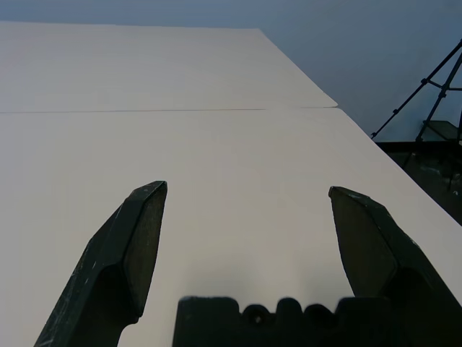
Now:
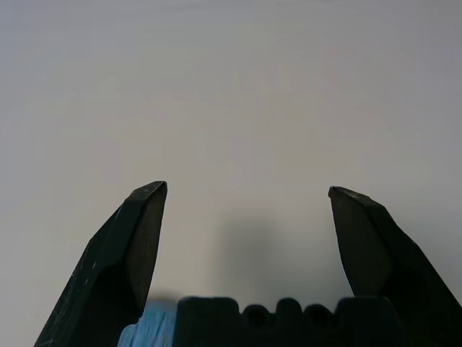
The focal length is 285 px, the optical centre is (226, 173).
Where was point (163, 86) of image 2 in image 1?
[124, 180]
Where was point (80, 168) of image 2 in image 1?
[20, 268]
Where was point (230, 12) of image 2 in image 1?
[186, 120]
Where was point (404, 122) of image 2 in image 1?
hidden
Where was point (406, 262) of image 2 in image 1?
on the gripper
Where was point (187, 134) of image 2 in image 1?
hidden
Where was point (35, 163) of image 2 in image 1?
out of view
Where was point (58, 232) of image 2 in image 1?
out of view
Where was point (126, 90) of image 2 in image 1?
[83, 182]
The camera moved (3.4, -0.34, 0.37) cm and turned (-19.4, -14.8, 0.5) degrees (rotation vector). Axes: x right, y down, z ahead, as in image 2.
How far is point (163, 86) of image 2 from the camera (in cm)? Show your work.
In image 1: (124, 180)
Lens distortion: small
Corrected for the turn = (124, 180) rotated by (19.4, 14.8, -0.5) degrees = (199, 83)
Shift in x = 199 - 163 = 36 px
Pixels from centre = 199 - 226 = -27 px
Depth = (focal length · move right - pixels from centre · move ahead) / shift = (285 · 3.4 - (-27) · 0.37) / 36 = (969 - (-9.99)) / 36 = 978.99 / 36 = 27.2 cm
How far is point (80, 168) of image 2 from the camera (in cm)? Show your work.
In image 1: (20, 268)
Lens distortion: small
Corrected for the turn = (20, 268) rotated by (19.4, 14.8, -0.5) degrees = (123, 163)
Shift in x = 123 - 80 = 43 px
Pixels from centre = 123 - 226 = -103 px
Depth = (focal length · move right - pixels from centre · move ahead) / shift = (285 · 3.4 - (-103) · 0.37) / 43 = (969 - (-38.11)) / 43 = 1007.11 / 43 = 23.4 cm
